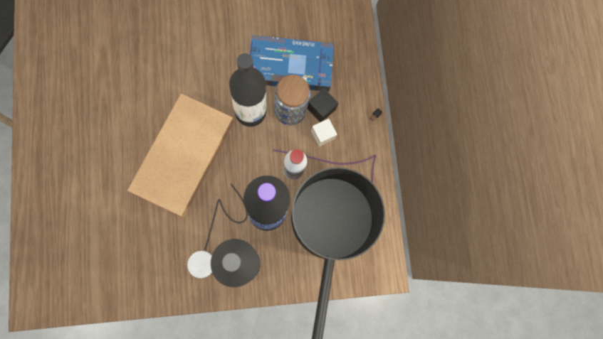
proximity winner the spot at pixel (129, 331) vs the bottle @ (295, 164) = The bottle @ (295, 164).
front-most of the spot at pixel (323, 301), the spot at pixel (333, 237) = The spot at pixel (323, 301).
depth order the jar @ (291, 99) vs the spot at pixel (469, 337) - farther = The spot at pixel (469, 337).
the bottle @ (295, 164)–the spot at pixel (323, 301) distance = 1.0 ft.
